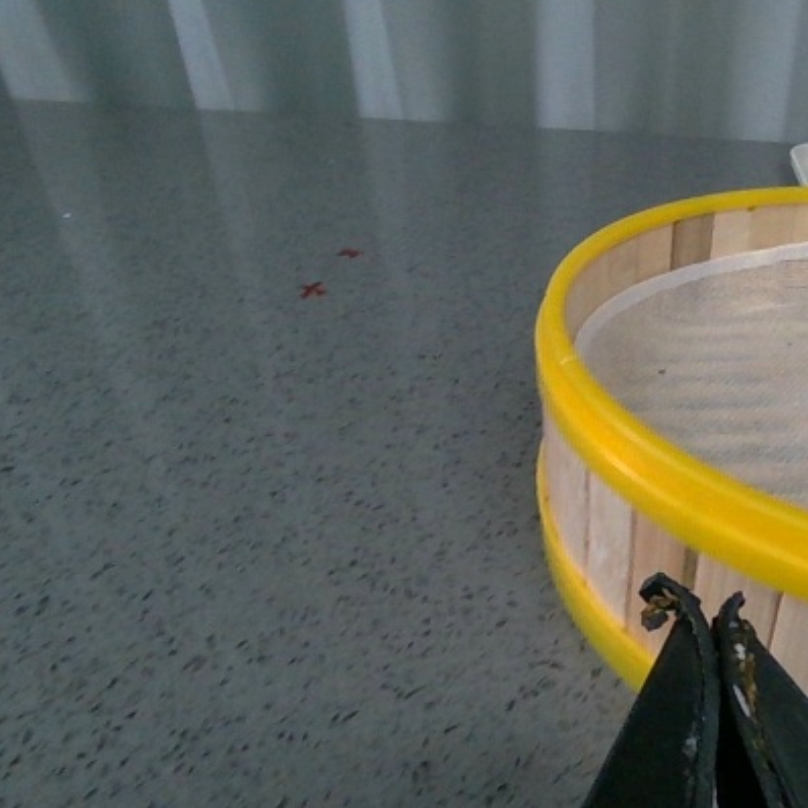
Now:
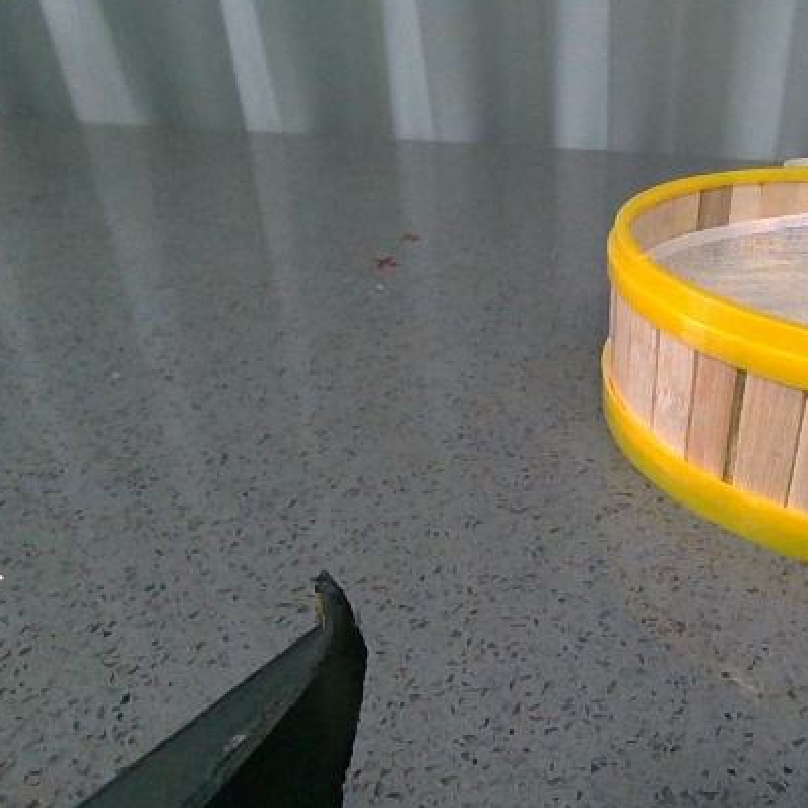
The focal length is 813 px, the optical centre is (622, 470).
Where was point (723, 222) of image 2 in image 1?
[704, 257]
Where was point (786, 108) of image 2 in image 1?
[795, 83]
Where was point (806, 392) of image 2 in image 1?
[780, 593]
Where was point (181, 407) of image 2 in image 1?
[11, 516]
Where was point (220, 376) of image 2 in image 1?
[74, 466]
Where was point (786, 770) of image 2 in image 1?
out of view
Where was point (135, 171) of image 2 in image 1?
[59, 163]
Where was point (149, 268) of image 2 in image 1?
[32, 301]
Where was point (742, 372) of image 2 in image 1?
[691, 550]
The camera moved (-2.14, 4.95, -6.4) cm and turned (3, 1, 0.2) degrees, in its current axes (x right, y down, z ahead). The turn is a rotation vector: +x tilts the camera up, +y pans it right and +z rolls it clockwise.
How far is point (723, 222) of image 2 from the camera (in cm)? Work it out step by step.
Match in image 1: (704, 257)
Lens distortion: small
Corrected for the turn = (704, 257) rotated by (-3, -1, -0.2) degrees = (688, 302)
Disparity in y = 302 - 222 = 80 px
Pixels from centre = 302 - 470 = -168 px
Depth = (focal length × move down - pixels from centre × move ahead) / disparity = (813 × 4.95 - (-168) × (-6.4)) / 80 = (4024.35 - 1075.2) / 80 = 2949.15 / 80 = 36.9 cm
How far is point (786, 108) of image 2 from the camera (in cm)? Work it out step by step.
Match in image 1: (795, 83)
Lens distortion: small
Corrected for the turn = (795, 83) rotated by (-3, -1, -0.2) degrees = (775, 135)
Disparity in y = 135 - 108 = 27 px
Pixels from centre = 135 - 470 = -335 px
Depth = (focal length × move down - pixels from centre × move ahead) / disparity = (813 × 4.95 - (-335) × (-6.4)) / 27 = (4024.35 - 2144) / 27 = 1880.35 / 27 = 69.6 cm
